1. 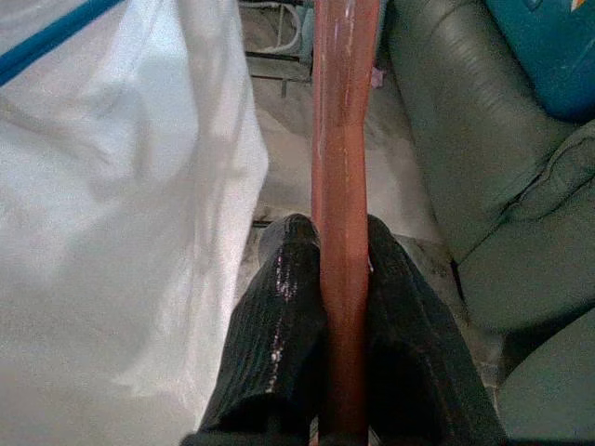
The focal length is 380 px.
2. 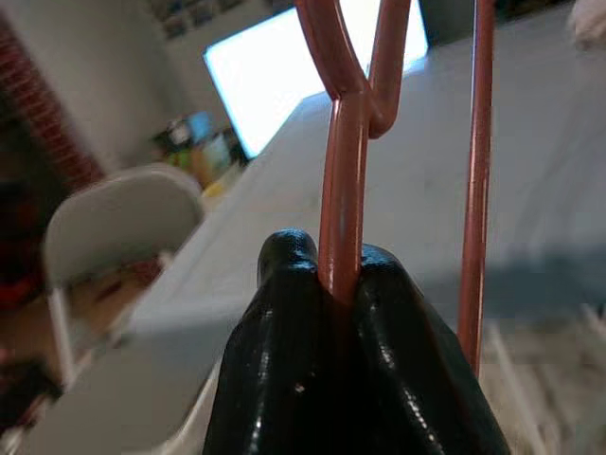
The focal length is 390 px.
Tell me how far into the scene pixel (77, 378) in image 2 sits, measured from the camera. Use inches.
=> 33.9 inches.
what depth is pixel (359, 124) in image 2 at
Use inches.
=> 3.0 inches.
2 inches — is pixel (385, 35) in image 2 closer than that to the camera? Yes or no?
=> No.
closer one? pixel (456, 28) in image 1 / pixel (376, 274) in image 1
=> Pixel (376, 274) in image 1.
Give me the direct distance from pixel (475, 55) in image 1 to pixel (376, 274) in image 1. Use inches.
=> 35.9 inches.
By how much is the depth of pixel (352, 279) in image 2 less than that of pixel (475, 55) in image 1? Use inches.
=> 29.3 inches.
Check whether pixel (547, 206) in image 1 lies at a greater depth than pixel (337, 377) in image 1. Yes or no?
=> Yes.
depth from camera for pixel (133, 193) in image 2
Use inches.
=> 31.7 inches.
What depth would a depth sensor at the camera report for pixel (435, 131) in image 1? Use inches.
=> 36.1 inches.
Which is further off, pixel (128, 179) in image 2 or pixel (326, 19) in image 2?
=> Pixel (128, 179) in image 2.
